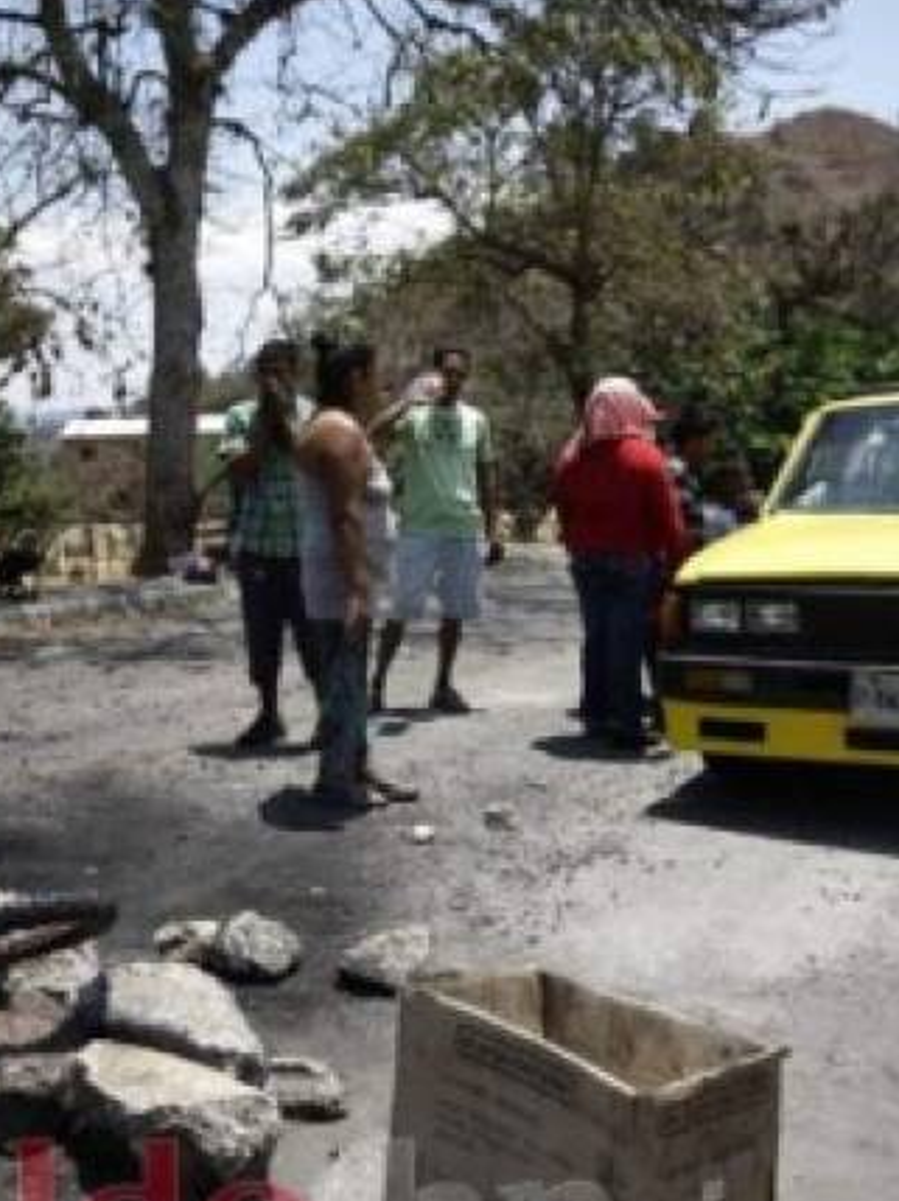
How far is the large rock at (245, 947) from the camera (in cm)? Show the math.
Edge pixels: (200, 950), (304, 950)
True size ~ 29.0 cm
Size in the image = 304 - 200 = 104 px
Focal length ~ 1460 px
Distance = focal length * true size / size in the image = 1460 * 29.0 / 104 = 407.1 cm
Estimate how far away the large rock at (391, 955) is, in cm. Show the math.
Edge pixels: (336, 975), (434, 942)
True size ~ 28.7 cm
Size in the image = sqrt((434 - 336)**2 + (975 - 942)**2) = 103 px
Distance = focal length * true size / size in the image = 1460 * 28.7 / 103 = 406.8 cm
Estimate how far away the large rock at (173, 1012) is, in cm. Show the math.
Edge pixels: (102, 997), (265, 1048)
True size ~ 38.5 cm
Size in the image = sqrt((265 - 102)**2 + (1048 - 997)**2) = 171 px
Distance = focal length * true size / size in the image = 1460 * 38.5 / 171 = 328.7 cm
